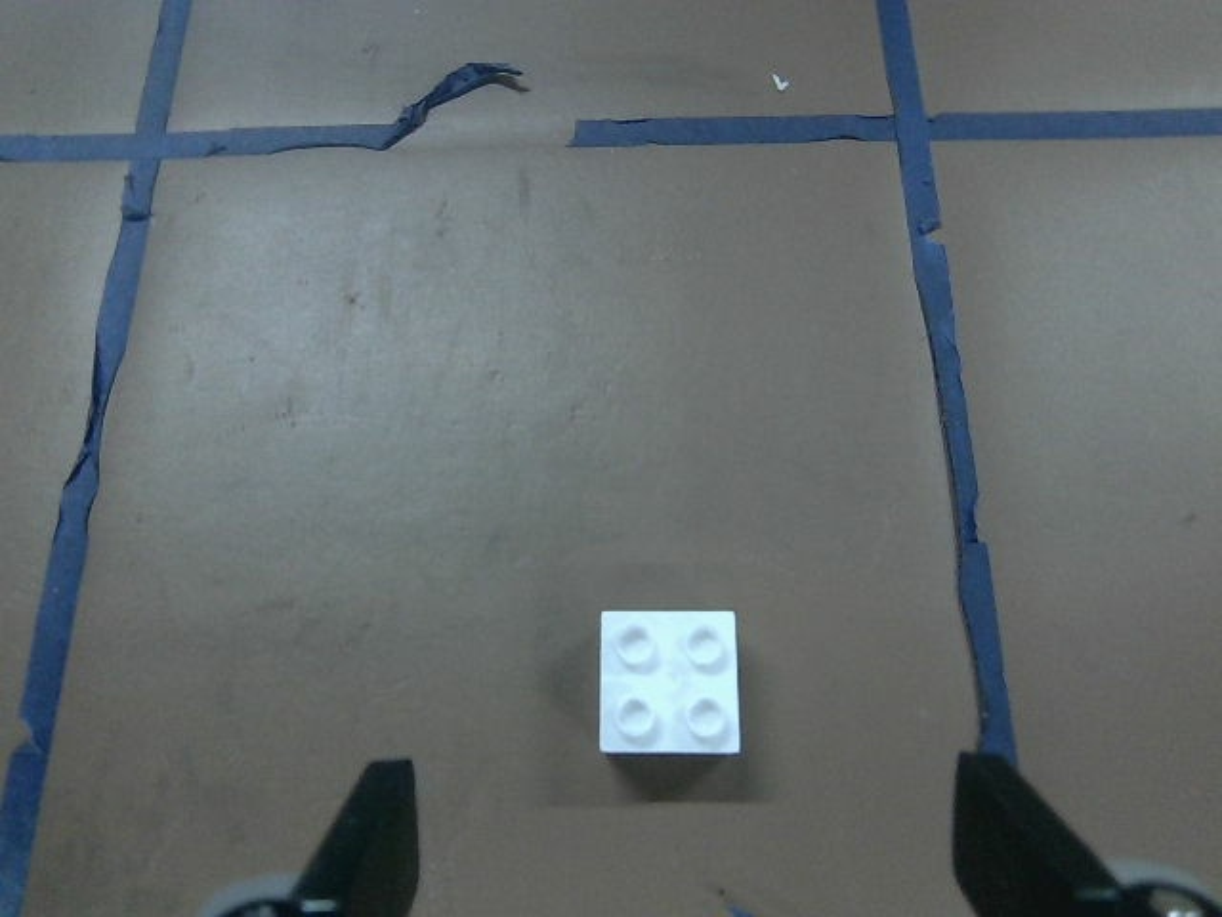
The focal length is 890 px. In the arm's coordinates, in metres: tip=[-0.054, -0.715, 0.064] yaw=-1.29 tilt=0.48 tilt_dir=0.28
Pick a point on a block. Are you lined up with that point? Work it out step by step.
Block: at (669, 669)
Going straight down, the gripper lands at: (666, 785)
Gap right in the picture: about 0.001 m
Gap up in the picture: about 0.024 m
Picture right, in the arm's axes = (cos(yaw), sin(yaw)) = (cos(-1.29), sin(-1.29)) = (0.277, -0.961)
Picture up, in the arm's axes = (-sin(yaw), cos(yaw)) = (0.961, 0.277)
Move = gap right * picture right + gap up * picture up = 0.001 * (0.277, -0.961) + 0.024 * (0.961, 0.277) = (0.023, 0.006) m
Target = tip + move = (-0.054, -0.715) + (0.023, 0.006) = (-0.031, -0.709) m
Distance to move = sqrt(0.023^2 + 0.006^2) = 0.024 m
Lined up (within 0.02 m)? 0.024 >= 0.02, so no
